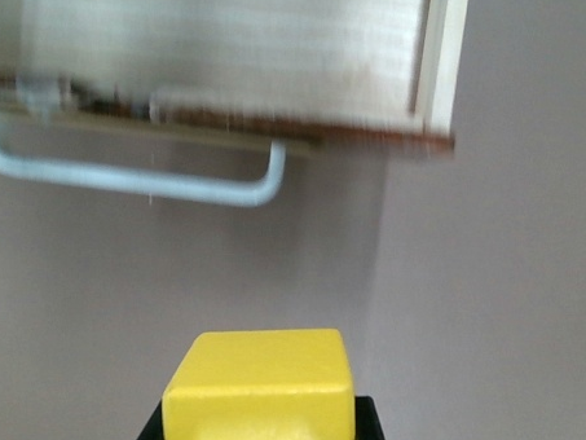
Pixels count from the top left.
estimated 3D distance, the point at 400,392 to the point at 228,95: 262 mm.
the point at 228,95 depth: 291 mm.
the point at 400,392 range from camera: 391 mm.
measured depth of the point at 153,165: 409 mm.
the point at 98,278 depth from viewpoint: 407 mm.
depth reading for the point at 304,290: 398 mm.
